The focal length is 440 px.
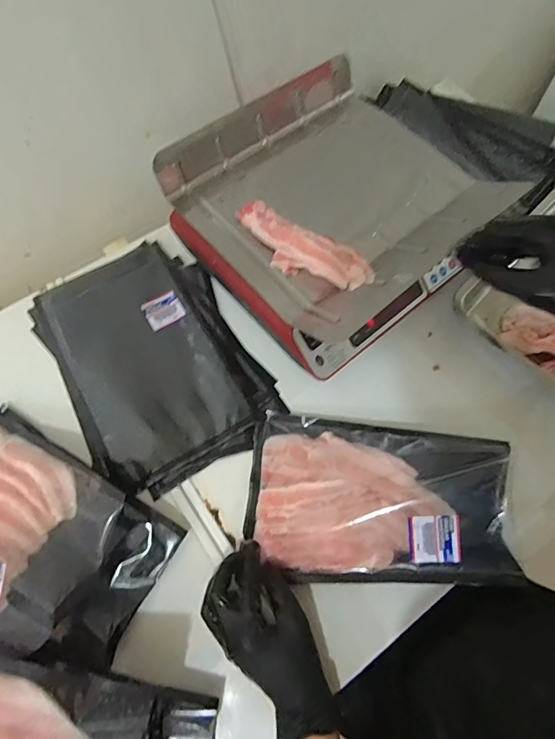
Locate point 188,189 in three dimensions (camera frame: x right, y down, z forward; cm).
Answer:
(-12.0, -24.4, 59.3)

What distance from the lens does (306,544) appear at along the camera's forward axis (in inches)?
19.37

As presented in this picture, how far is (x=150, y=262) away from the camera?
66.2 centimetres

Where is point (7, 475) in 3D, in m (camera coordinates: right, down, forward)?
(-0.299, 0.118, 0.487)

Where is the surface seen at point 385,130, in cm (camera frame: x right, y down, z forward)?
(15.8, -35.0, 64.3)

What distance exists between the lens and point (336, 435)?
54.9 cm

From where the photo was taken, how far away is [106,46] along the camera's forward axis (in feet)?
1.802

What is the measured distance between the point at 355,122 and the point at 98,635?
72.6cm

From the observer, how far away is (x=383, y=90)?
84.0 centimetres

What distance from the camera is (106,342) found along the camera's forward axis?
61.0 centimetres

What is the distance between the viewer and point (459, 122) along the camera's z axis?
777mm

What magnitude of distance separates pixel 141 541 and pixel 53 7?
62.0cm

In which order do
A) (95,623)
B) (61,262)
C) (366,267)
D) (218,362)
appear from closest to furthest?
(95,623) → (366,267) → (218,362) → (61,262)

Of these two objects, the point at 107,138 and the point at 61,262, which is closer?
the point at 107,138

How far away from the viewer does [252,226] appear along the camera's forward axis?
0.553 meters

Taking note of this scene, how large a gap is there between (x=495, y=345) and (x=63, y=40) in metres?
0.659

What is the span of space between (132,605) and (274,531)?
171 mm

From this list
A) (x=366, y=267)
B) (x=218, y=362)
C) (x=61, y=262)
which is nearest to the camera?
(x=366, y=267)

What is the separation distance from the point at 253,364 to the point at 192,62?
41.5cm

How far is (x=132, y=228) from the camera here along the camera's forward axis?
73.1cm

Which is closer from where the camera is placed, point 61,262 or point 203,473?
point 203,473

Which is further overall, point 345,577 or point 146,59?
point 146,59

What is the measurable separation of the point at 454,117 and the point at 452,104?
0.071 ft
